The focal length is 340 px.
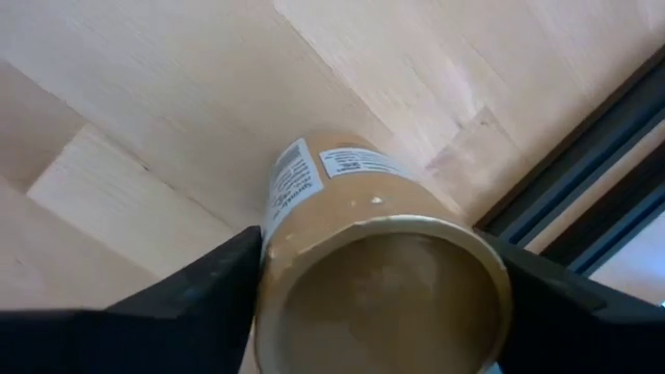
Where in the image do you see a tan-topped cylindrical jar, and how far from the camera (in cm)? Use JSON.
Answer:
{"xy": [379, 281], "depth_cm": 8.5}

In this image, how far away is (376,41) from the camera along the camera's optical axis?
16.3cm

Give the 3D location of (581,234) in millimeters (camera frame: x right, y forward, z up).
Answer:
(154, 209, -30)

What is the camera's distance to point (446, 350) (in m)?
0.087

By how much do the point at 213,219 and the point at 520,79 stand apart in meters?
0.180

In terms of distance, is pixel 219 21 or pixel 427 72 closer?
pixel 219 21

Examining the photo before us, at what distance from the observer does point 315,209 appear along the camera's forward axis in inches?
3.21

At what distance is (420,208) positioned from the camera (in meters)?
0.076

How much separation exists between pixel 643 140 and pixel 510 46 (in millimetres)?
106

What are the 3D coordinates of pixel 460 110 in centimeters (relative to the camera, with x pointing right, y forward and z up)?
(6.9, 18.2, 4.1)

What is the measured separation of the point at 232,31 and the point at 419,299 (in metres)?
0.134

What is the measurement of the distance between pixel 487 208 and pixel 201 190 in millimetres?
164

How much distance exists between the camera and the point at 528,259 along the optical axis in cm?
8.1

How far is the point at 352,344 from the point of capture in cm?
8.8

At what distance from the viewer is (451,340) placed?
87 millimetres

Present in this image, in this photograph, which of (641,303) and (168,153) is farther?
(168,153)

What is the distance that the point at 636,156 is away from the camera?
0.665ft

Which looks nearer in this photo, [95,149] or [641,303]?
[641,303]
